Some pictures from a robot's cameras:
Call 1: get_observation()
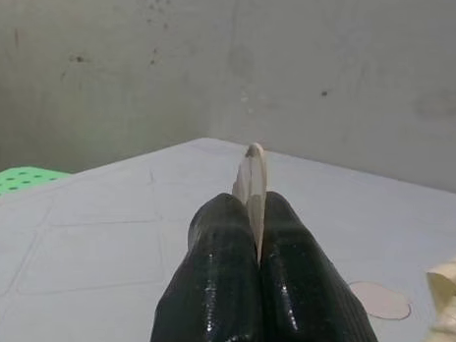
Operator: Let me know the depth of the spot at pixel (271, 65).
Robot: 32.7 inches
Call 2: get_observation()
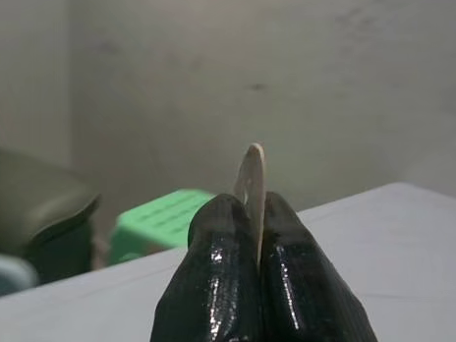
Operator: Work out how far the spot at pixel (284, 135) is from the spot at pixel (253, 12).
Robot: 11.5 inches
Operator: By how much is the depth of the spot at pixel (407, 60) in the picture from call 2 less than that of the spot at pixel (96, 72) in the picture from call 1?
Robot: 4.8 inches
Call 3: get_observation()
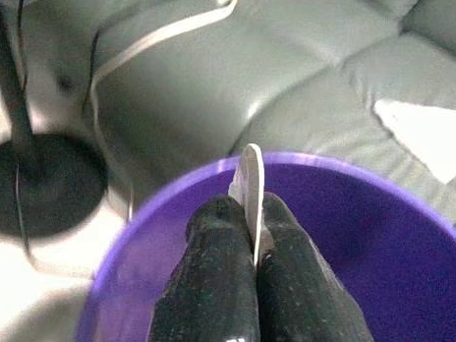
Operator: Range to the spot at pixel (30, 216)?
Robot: 31.8 inches
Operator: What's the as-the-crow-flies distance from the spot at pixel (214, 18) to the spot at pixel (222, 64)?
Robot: 4.2 inches
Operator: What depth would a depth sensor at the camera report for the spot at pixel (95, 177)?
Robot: 35.0 inches
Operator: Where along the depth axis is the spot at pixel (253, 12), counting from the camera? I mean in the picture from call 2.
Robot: 36.8 inches
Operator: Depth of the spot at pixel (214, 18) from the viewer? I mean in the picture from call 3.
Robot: 25.7 inches
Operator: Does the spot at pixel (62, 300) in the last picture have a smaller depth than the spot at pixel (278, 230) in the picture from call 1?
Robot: no
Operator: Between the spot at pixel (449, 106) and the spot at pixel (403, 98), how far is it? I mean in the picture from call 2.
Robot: 3.5 inches
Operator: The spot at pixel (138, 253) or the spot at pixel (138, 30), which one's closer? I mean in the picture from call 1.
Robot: the spot at pixel (138, 253)
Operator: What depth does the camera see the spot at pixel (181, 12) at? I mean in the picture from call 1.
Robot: 33.3 inches
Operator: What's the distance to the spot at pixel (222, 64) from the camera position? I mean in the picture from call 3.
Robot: 23.5 inches
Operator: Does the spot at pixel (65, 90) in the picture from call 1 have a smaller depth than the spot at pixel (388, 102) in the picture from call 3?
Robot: no
